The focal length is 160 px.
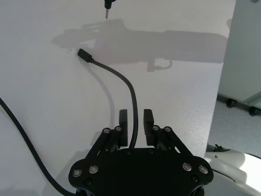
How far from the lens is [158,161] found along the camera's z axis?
4.38 inches

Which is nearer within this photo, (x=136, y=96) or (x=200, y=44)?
(x=136, y=96)

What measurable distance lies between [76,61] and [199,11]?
0.296 metres

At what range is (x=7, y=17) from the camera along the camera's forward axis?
0.295 m

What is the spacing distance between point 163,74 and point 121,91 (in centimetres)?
8.1

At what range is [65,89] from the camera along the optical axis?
24.1 cm

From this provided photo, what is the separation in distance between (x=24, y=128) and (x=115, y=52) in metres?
0.182

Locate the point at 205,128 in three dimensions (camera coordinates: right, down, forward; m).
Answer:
(0.112, 0.045, 0.240)

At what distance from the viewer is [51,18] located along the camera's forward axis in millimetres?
307

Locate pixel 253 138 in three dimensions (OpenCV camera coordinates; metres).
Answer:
(1.376, 0.444, 1.782)

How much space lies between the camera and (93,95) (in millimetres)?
242

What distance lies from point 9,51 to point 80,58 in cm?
11.3

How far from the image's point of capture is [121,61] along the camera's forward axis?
279 mm

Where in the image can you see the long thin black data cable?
(133,102)

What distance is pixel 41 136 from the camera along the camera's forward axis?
20.4 cm

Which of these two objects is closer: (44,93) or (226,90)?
(44,93)

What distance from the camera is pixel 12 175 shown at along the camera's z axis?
181 millimetres

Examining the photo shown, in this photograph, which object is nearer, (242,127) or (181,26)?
(181,26)
